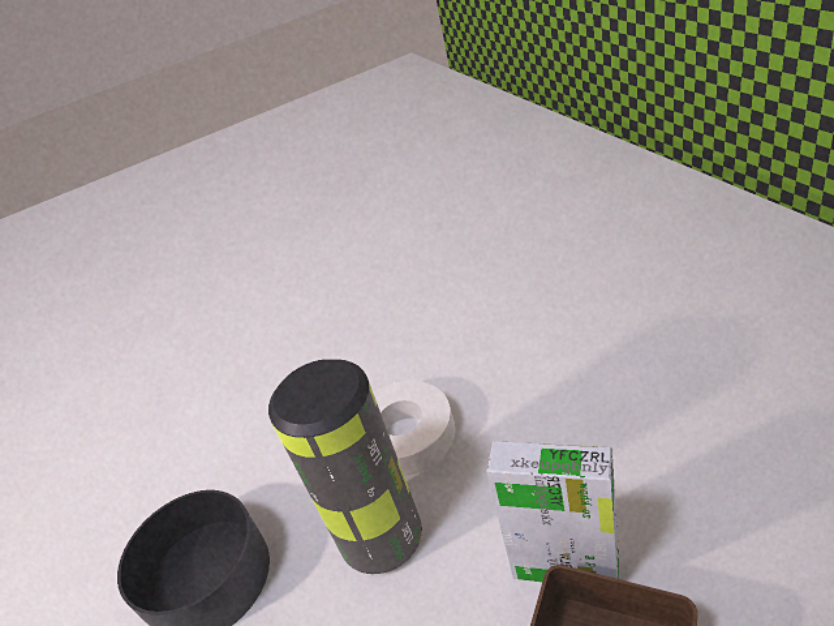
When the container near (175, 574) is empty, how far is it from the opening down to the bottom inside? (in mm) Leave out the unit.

32

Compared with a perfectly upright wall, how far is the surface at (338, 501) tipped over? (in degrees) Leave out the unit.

0

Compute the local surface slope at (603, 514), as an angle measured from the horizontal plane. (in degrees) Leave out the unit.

90

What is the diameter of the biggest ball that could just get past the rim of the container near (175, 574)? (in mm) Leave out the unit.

79

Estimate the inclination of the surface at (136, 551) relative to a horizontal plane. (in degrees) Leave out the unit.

89

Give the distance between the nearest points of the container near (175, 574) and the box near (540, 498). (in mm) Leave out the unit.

152

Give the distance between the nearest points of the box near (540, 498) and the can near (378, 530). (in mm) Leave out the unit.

59

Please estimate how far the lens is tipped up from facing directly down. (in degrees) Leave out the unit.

52

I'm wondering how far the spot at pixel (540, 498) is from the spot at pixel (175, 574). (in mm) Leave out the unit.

250

